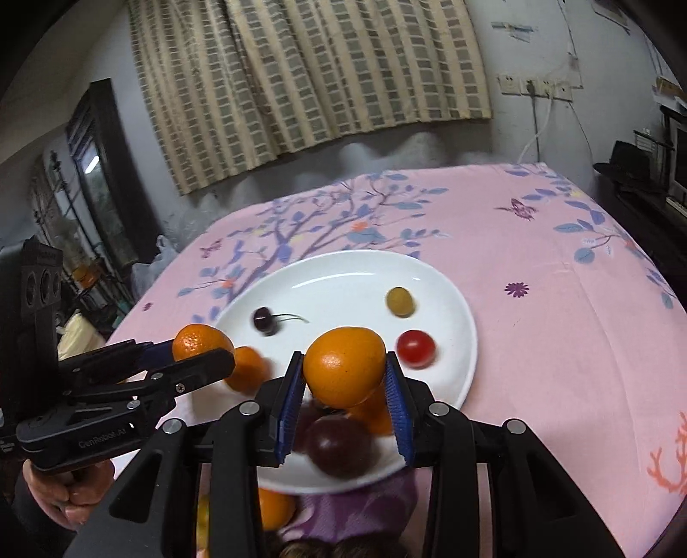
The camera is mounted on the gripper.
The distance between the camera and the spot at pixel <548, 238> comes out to 10 inches.
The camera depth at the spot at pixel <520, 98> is 24 inches.
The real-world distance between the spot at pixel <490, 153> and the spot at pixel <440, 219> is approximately 29 inches.
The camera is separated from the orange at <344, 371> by 4 inches.
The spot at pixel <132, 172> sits 42 inches from the camera.
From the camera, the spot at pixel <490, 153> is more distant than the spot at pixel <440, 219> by 17 inches.
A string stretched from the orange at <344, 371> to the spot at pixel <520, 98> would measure 45 inches.
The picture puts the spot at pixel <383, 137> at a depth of 34 inches.
